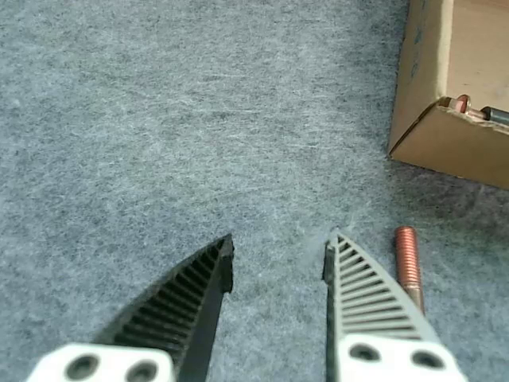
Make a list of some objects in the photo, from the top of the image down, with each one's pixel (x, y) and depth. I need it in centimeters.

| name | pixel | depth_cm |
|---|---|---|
| cardboard box | [452, 48] | 22.4 |
| black cylindrical part | [492, 114] | 18.5 |
| copper threaded bolt | [407, 255] | 16.6 |

